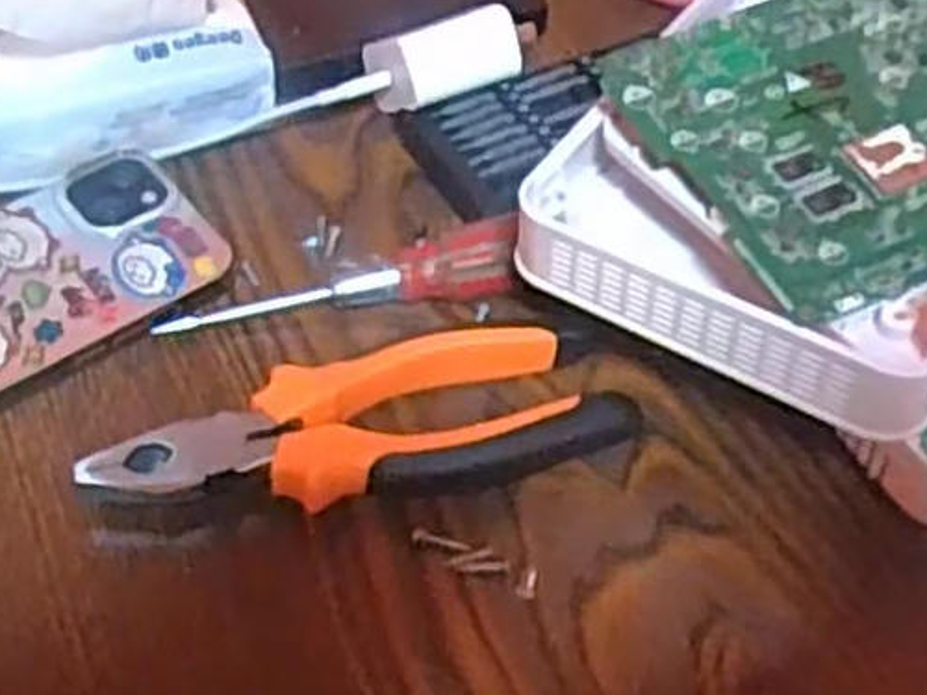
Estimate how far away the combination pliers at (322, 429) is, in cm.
37.3
